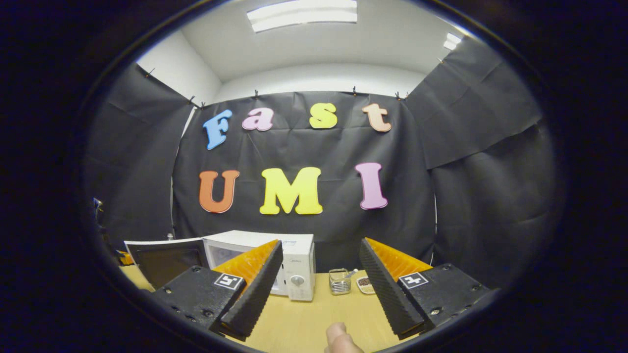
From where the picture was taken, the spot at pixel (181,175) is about 854 millimeters away.
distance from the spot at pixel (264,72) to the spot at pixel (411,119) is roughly 2078 millimeters
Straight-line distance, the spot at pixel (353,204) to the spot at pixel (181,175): 1231 millimeters.
